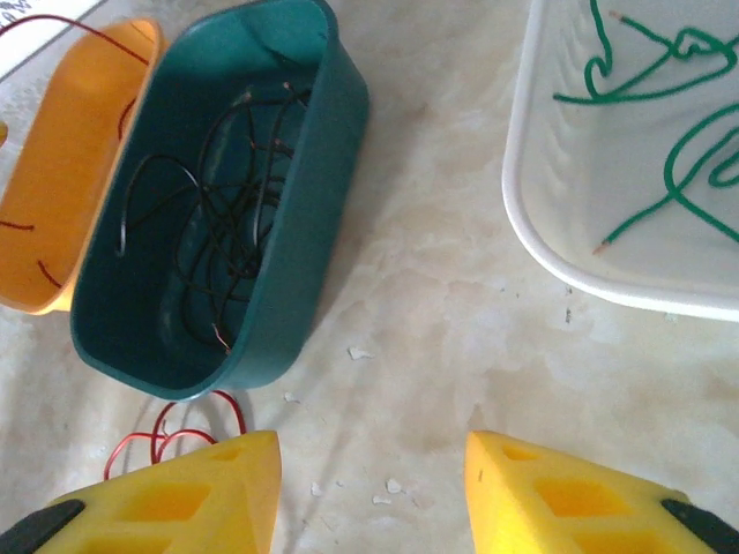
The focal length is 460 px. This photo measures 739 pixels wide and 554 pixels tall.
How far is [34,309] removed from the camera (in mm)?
315

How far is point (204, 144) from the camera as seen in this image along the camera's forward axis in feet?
1.075

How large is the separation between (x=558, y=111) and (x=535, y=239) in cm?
8.9

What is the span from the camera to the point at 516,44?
0.855 ft

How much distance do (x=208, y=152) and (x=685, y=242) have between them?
319 mm

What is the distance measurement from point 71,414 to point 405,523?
0.307m

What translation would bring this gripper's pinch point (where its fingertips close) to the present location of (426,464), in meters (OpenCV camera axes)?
(0.028, 0.055, 0.131)

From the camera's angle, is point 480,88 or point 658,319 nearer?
point 658,319

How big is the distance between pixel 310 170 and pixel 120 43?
0.912 feet

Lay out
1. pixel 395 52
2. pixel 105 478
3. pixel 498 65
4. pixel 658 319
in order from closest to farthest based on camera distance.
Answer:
1. pixel 658 319
2. pixel 498 65
3. pixel 395 52
4. pixel 105 478

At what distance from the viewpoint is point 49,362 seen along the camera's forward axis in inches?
16.14

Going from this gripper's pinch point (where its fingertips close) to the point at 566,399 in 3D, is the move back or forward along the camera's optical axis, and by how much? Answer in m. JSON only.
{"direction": "forward", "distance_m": 0.108}

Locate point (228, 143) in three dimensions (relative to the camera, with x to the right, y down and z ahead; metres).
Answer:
(-0.112, -0.109, 0.358)

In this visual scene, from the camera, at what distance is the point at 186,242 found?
34.3cm

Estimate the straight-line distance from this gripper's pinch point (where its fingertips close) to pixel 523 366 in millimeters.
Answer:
141

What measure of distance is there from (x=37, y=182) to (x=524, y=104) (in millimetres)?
428

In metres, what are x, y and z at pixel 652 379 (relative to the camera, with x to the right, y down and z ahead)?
(0.118, 0.041, 0.188)

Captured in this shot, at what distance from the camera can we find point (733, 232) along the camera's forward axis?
0.600 feet

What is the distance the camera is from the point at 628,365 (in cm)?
19.3

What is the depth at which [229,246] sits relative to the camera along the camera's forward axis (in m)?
0.327

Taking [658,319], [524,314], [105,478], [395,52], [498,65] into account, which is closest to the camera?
[658,319]

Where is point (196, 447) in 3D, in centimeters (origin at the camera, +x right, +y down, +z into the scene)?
(-11.4, 10.9, 29.9)

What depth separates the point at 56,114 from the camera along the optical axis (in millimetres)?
412

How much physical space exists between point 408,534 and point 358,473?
3.9 cm

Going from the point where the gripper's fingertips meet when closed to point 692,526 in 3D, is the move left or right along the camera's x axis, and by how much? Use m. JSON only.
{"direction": "right", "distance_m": 0.041}

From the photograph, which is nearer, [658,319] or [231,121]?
[658,319]

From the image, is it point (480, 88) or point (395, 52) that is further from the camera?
point (395, 52)
